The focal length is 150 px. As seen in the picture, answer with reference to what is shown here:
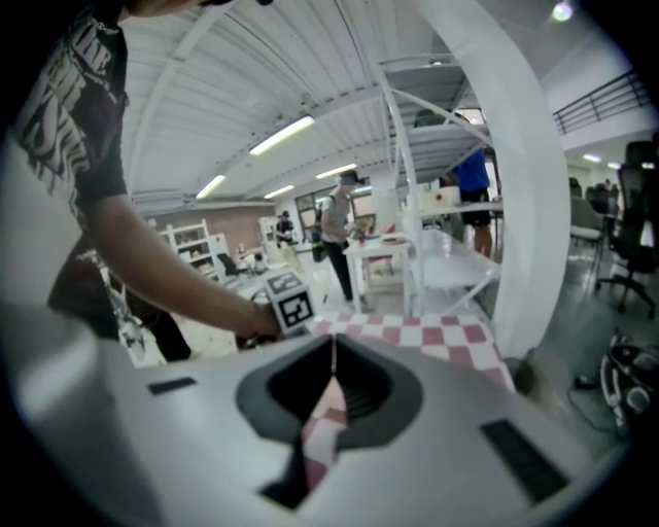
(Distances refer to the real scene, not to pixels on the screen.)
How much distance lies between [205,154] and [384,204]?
4877mm

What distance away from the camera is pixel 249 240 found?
5.474 m

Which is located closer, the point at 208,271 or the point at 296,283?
the point at 296,283

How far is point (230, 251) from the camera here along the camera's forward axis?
4.737m

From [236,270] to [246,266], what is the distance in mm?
446

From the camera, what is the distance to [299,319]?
234 mm

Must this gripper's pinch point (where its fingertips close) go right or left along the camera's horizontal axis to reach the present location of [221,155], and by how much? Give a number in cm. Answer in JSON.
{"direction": "left", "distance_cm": 219.8}

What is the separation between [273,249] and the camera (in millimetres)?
5883

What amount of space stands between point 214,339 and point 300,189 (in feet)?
16.526

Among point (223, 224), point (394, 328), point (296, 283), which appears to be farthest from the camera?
point (223, 224)

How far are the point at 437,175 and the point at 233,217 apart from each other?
5962 mm

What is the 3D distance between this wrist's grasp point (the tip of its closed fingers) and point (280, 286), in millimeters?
158

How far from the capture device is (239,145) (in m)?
2.212

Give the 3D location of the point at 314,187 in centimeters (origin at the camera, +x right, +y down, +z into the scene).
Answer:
(-67.5, -243.3, 502.4)

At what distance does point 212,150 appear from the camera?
2.026 metres

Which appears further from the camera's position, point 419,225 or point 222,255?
point 222,255

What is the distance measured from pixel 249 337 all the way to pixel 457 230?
8.468 ft

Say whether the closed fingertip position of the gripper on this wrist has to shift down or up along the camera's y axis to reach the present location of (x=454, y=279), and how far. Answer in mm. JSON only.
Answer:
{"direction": "down", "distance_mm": 70}

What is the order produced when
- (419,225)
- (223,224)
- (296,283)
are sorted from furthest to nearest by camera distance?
1. (223,224)
2. (419,225)
3. (296,283)

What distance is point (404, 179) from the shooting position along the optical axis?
63.83 inches

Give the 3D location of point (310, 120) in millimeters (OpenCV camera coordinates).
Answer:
(-321, -1859, 1667)

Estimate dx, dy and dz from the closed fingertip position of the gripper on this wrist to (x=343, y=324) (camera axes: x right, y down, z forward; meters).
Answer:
(0.044, 0.210, 0.474)

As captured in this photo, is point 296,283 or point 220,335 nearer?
point 296,283

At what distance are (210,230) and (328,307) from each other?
15.605ft

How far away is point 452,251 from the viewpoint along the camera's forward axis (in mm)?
1160

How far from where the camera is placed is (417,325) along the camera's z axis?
474mm

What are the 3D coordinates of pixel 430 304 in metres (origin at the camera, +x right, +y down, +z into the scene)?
(0.881, 0.419, 1.243)
